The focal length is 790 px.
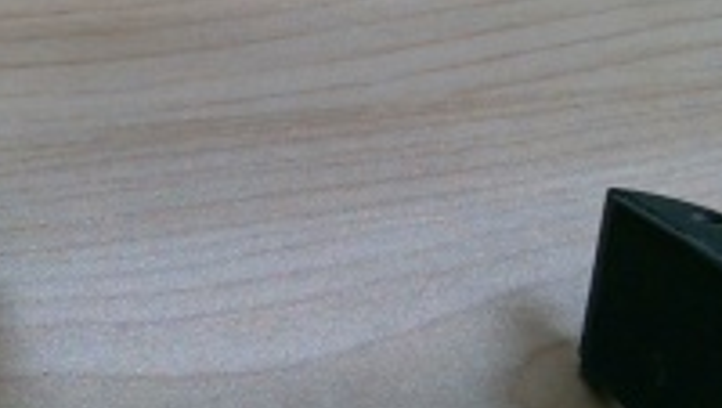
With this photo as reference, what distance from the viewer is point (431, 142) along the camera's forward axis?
0.122 meters

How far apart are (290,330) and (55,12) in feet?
0.210

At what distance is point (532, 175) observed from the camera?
0.401 ft

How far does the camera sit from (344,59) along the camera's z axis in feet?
0.412

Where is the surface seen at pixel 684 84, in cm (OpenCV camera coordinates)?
(4.9, -1.9, 13.5)

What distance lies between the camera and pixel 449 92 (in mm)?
126

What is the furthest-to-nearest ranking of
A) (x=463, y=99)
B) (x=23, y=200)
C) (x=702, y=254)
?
(x=463, y=99), (x=23, y=200), (x=702, y=254)

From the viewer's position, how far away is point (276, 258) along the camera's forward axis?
0.357ft

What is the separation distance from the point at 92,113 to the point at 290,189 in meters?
0.032

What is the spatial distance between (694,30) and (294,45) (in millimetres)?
66

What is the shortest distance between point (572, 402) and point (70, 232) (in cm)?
7.0

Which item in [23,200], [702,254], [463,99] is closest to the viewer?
[702,254]

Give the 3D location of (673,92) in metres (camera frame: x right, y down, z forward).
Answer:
(0.047, -0.018, 0.133)

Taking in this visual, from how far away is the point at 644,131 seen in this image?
0.129 meters

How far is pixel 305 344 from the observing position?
10.4 cm

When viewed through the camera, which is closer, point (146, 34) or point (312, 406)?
point (312, 406)

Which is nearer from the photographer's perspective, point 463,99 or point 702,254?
point 702,254

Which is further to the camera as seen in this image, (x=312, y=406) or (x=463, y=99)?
(x=463, y=99)

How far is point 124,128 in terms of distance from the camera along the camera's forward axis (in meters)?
0.113

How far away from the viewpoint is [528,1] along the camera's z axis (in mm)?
137

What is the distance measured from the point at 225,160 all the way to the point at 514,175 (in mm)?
42

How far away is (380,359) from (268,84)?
1.77 inches

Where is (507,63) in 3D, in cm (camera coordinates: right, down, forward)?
(2.2, -2.2, 13.1)
